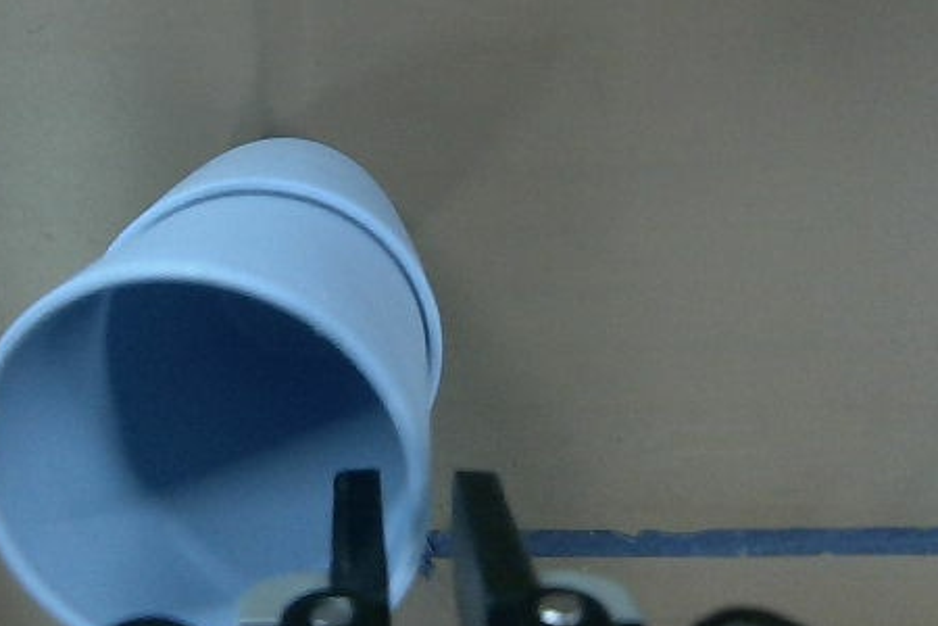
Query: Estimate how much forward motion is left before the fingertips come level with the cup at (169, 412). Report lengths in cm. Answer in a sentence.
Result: The axial distance from the jaws to the cup at (169, 412) is 5.9 centimetres.
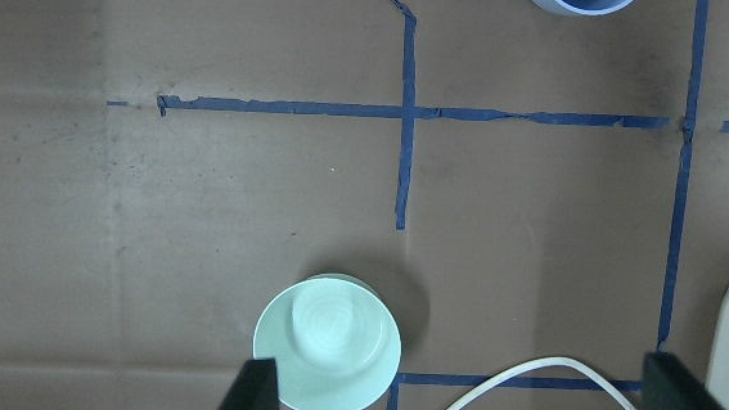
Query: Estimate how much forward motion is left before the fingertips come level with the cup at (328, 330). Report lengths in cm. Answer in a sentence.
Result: The axial distance from the jaws to the cup at (328, 330) is 35.1 centimetres.
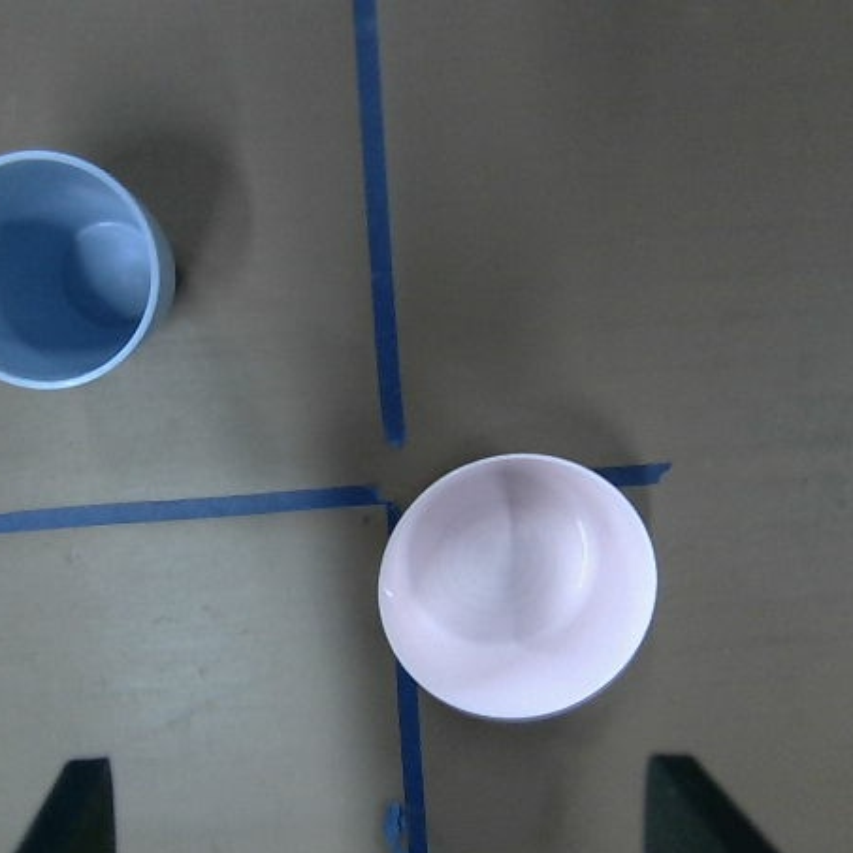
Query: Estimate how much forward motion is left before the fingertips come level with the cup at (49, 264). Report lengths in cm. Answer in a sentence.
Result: The axial distance from the jaws to the cup at (49, 264) is 23.7 centimetres.
